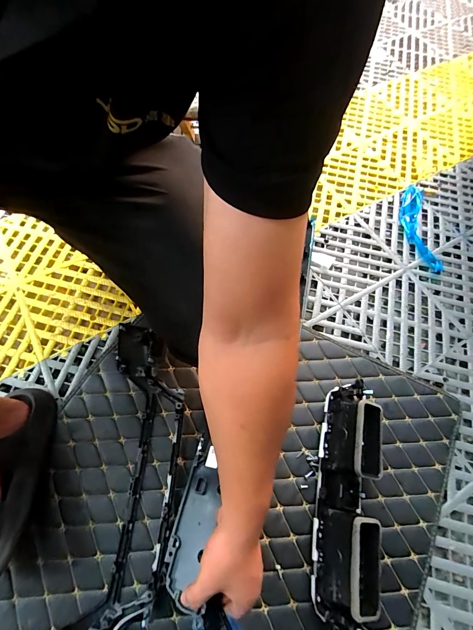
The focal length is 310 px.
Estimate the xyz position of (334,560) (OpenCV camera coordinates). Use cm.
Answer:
(14.3, 36.0, 46.0)

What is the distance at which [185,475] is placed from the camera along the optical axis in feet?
1.773

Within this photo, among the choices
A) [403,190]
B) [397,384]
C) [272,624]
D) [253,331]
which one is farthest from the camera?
[403,190]

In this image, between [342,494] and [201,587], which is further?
[342,494]

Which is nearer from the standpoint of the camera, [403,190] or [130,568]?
[130,568]

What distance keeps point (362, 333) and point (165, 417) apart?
1.459 feet

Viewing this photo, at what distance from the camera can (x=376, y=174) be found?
0.911 meters

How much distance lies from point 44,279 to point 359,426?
0.709m

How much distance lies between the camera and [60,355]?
63.3cm

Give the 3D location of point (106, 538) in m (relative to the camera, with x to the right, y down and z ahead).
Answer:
(-0.206, 0.355, 0.498)

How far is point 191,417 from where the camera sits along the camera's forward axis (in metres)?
0.583

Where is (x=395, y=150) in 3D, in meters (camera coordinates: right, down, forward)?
(0.487, -0.503, 0.963)

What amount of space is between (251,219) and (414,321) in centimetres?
63.6

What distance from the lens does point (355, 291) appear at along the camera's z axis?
733 mm

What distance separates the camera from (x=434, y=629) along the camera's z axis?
47.8 cm

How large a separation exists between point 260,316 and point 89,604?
525 mm

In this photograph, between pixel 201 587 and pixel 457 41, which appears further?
pixel 457 41

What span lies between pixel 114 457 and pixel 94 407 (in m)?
0.099

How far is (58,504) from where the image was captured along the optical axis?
518 mm

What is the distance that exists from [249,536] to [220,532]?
3.8 cm

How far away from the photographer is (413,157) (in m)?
0.947

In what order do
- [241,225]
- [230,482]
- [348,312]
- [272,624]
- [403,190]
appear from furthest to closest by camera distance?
[403,190] > [348,312] > [272,624] > [230,482] > [241,225]

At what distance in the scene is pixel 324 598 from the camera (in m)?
0.450
